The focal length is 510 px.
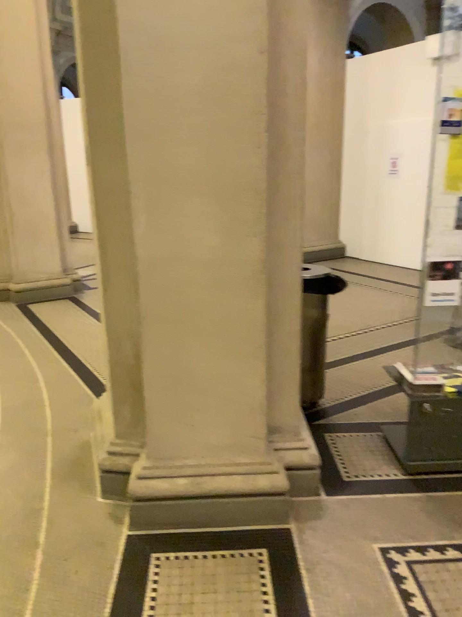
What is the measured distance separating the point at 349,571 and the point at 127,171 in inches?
70.1

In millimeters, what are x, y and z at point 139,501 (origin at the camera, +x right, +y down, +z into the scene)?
(-394, 868, 2221)

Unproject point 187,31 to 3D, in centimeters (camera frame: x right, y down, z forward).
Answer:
(-15, -96, 181)

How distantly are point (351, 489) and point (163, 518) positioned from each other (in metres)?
0.91

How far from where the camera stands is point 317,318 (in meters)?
3.14

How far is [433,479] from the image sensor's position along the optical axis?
2504 mm

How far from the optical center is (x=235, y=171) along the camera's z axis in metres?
1.95

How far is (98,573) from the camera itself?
198cm

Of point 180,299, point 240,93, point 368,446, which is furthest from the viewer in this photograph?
point 368,446

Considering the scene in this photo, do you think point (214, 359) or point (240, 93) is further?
point (214, 359)

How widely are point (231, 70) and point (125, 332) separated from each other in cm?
117

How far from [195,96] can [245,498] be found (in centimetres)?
166

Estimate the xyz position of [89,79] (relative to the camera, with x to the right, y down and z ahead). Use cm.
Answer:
(-57, -90, 206)

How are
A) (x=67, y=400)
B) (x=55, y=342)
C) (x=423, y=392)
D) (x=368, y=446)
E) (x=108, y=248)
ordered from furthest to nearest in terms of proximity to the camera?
(x=55, y=342) → (x=67, y=400) → (x=368, y=446) → (x=423, y=392) → (x=108, y=248)

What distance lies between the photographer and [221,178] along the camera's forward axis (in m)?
1.95

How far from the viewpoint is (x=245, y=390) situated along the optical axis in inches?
86.1

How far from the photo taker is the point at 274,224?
2.14m

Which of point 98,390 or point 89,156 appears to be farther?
point 98,390

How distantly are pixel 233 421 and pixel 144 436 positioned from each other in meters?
0.40

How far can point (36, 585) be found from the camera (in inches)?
76.0

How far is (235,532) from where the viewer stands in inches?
86.1

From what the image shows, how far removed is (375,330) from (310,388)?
1.61m

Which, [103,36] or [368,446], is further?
[368,446]
